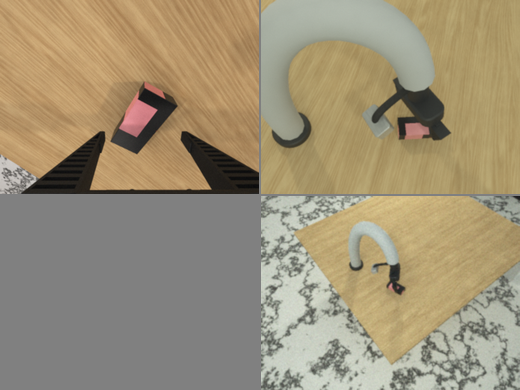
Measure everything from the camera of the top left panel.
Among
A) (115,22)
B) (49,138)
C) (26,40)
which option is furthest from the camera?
(49,138)

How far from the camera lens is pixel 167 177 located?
0.822ft

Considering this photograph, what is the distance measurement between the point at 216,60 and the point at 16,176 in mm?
2343

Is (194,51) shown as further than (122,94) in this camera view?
No

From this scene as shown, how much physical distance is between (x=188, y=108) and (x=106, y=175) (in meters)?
0.232

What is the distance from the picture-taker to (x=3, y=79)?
0.639ft

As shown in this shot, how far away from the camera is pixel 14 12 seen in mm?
152

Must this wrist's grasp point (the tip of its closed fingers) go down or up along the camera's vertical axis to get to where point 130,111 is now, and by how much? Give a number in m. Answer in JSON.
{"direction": "up", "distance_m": 0.032}

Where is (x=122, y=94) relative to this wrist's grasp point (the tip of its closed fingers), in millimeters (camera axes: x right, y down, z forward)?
(-29, -56, 23)

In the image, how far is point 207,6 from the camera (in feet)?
0.424

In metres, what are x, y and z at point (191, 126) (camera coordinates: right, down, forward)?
(0.101, 0.048, 0.193)

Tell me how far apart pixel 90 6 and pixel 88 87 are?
10.3 centimetres

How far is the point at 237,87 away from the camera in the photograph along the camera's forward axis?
16.1 cm

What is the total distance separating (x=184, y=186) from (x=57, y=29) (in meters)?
0.366

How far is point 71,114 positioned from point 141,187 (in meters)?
0.229

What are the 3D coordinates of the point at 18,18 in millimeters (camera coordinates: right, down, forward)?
(-144, -102, 154)

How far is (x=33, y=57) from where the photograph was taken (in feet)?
0.572

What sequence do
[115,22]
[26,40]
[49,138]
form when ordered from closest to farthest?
[115,22]
[26,40]
[49,138]

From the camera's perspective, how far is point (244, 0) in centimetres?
12.4

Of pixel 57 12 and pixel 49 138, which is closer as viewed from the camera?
pixel 57 12

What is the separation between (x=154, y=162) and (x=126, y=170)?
0.067m

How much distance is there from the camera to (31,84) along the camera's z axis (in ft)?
0.634

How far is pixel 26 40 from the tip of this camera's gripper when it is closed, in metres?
0.206

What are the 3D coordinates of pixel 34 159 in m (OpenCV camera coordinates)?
(-0.218, 0.144, 0.274)

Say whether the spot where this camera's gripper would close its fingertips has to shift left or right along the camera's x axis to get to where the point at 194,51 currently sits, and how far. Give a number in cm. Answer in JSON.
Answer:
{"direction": "right", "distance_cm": 6.2}

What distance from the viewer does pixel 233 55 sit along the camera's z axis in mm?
146
